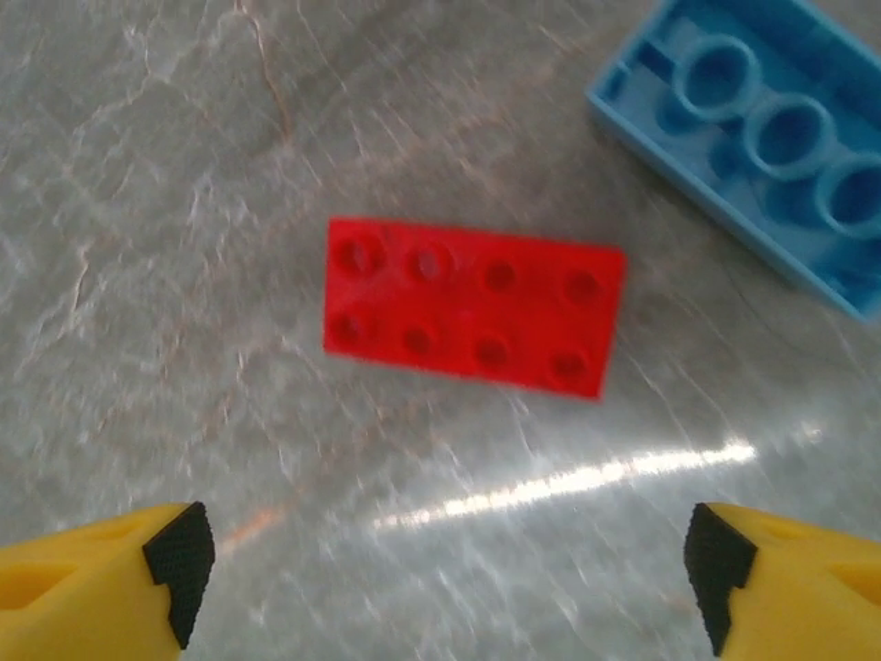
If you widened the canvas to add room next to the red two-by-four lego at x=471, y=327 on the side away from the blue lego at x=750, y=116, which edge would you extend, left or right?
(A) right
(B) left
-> B
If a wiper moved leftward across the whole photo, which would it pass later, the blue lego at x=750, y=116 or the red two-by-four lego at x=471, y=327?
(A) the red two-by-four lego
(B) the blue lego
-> A
